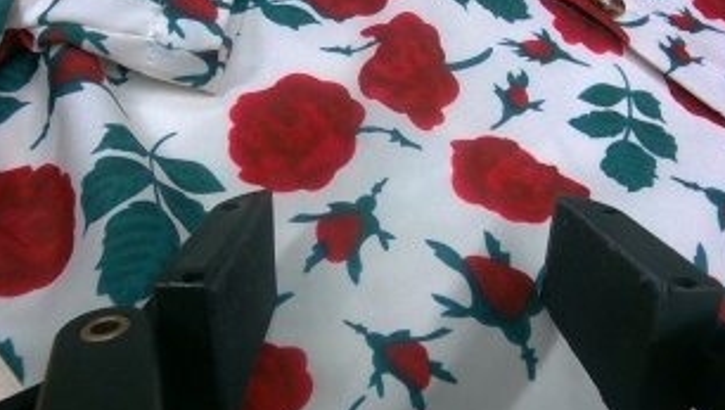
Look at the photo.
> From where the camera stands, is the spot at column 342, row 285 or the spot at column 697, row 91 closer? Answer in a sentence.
Pretty sure it's the spot at column 342, row 285.
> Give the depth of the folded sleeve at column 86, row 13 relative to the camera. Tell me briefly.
Looks like 4.6 inches.
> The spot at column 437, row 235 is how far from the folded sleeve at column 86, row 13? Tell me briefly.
Approximately 3.7 inches.
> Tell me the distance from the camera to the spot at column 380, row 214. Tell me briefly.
Looks like 4.6 inches.
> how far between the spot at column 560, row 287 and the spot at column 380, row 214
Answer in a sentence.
It's about 1.6 inches.
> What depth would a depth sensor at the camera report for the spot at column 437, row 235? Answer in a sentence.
That's 4.5 inches.
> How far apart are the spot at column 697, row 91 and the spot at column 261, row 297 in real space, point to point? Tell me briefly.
About 5.3 inches, straight-line.
